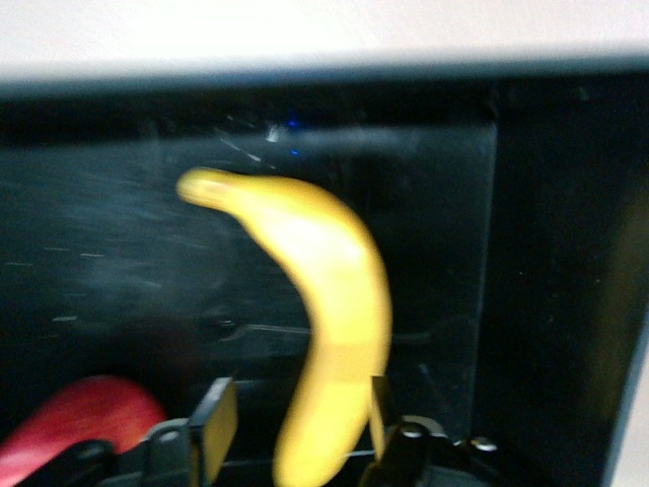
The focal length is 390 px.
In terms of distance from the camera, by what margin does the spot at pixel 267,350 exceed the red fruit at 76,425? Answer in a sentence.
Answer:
From the camera, the spot at pixel 267,350 is more distant than the red fruit at 76,425 by 5.0 centimeters.
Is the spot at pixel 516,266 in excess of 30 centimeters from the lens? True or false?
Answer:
false
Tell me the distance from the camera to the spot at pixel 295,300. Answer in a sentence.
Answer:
In camera coordinates, the spot at pixel 295,300 has a depth of 22.5 centimeters.
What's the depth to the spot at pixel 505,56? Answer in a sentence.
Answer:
From where the picture was taken, the spot at pixel 505,56 is about 18.8 centimeters away.
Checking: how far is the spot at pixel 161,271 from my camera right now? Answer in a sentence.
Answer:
The z-distance from the camera to the spot at pixel 161,271 is 21.2 centimeters.
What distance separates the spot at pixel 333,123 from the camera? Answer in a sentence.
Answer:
In camera coordinates, the spot at pixel 333,123 has a depth of 19.2 centimeters.
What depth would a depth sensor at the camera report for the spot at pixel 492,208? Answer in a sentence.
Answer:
The spot at pixel 492,208 is at a depth of 21.1 centimeters.
